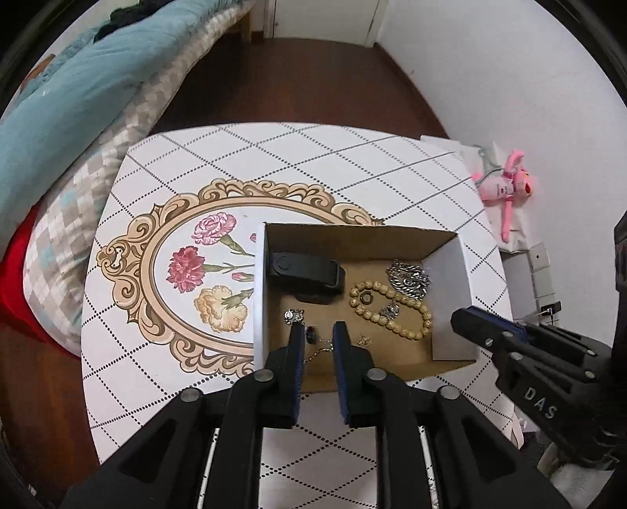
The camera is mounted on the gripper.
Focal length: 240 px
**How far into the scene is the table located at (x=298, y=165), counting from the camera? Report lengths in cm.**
27.8

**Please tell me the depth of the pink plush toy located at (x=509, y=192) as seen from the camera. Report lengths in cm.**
57.2

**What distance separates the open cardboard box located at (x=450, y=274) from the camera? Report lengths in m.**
0.207

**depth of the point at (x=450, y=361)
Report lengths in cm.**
19.3

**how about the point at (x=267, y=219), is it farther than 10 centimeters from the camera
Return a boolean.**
True

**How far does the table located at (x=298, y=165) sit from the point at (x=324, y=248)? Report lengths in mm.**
132

